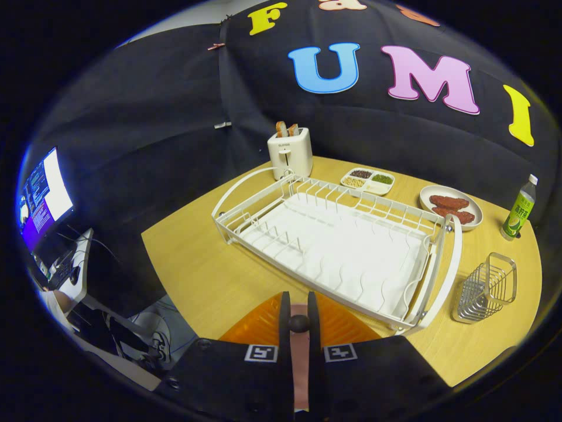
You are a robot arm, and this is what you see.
Operator: How far back from the lens is the desk located at (197,270)? I need it in m.
Robot: 0.349 meters
Operator: What distance separates the round plate located at (429,192) from the camera? I need it in m.
Robot: 0.426 meters
Operator: Identify whichever of the white toaster located at (289,153) and the spot at pixel (246,163) lies farther from the camera.
Robot: the spot at pixel (246,163)
Operator: Who is nearer to the camera, the spot at pixel (422,130) or the spot at pixel (412,284)?
Robot: the spot at pixel (412,284)
Operator: How far into the scene is the spot at pixel (321,96), counting from the camera? I need it in m.
Robot: 0.633 meters
